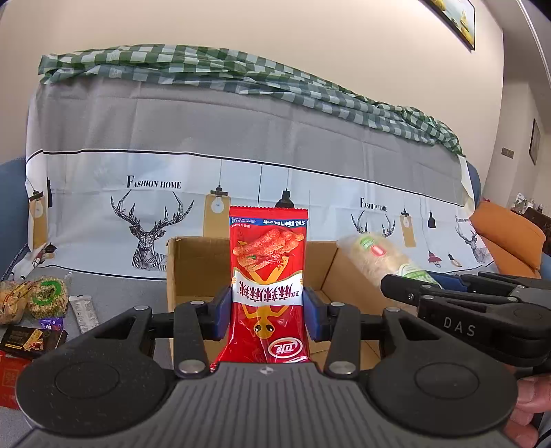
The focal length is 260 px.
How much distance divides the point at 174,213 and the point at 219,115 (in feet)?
0.815

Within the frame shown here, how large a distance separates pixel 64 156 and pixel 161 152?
241 millimetres

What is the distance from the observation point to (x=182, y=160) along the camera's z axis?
1.764 feet

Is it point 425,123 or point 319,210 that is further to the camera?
point 425,123

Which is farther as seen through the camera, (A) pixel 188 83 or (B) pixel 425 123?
(B) pixel 425 123

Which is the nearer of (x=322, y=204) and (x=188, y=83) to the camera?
(x=188, y=83)

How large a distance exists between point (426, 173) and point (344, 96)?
47.8 cm

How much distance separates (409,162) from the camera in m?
0.805

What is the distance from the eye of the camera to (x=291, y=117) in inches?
24.17

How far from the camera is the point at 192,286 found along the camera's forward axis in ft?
1.203

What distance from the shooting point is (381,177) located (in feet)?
2.457

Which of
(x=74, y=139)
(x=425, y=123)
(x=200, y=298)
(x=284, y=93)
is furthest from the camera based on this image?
(x=425, y=123)

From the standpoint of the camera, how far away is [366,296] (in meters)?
0.365

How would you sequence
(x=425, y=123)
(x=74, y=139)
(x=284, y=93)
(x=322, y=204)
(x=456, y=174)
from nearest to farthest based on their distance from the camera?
1. (x=74, y=139)
2. (x=284, y=93)
3. (x=322, y=204)
4. (x=425, y=123)
5. (x=456, y=174)

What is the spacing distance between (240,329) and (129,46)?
2.435 ft

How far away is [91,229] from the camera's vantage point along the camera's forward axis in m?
0.452

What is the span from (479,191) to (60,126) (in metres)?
1.849

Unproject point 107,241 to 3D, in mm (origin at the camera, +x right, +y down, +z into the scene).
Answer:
(-339, 21, 464)

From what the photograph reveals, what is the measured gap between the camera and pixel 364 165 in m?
0.719

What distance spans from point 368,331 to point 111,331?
3.81 inches

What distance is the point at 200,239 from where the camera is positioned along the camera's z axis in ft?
1.093

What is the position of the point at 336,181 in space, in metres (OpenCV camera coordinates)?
(0.187, -0.138, 0.683)

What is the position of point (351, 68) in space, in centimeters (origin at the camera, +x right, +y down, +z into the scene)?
(30.7, -60.0, 77.2)
